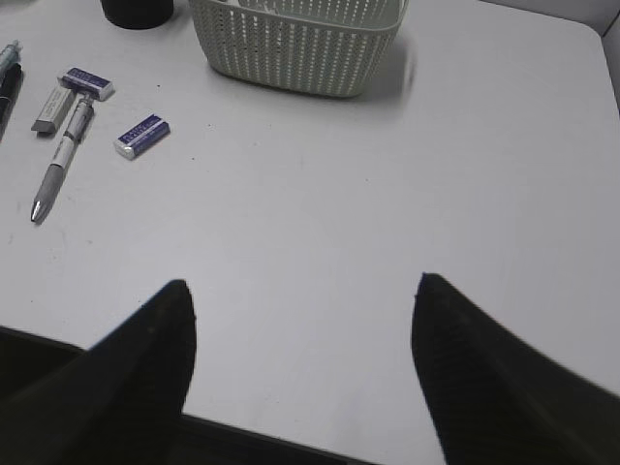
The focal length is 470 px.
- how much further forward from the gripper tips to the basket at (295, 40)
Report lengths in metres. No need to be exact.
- 0.36 metres.
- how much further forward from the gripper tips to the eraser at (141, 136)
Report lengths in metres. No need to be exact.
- 0.32 metres.
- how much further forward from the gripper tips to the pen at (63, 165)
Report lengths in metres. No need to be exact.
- 0.29 metres.
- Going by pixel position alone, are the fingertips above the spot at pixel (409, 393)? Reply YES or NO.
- YES.
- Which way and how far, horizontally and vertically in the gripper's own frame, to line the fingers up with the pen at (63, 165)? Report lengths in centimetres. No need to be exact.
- 20 centimetres left / 6 centimetres down.
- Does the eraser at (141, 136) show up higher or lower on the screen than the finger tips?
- Higher.
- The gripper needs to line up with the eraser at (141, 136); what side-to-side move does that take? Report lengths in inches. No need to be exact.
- 6 inches left.
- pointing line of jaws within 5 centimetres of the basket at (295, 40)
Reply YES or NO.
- YES.
